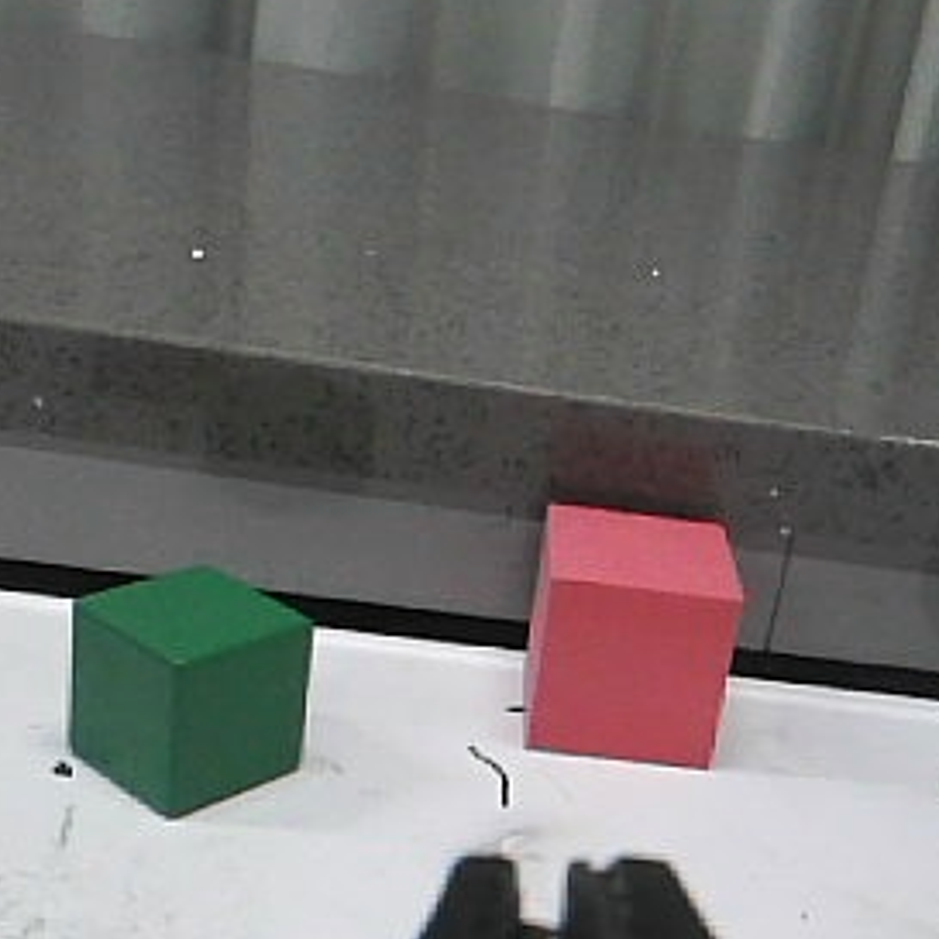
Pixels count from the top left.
**Question:** I'm curious how wide the green cube near (190, 668) is.
**Answer:** 6.3 centimetres

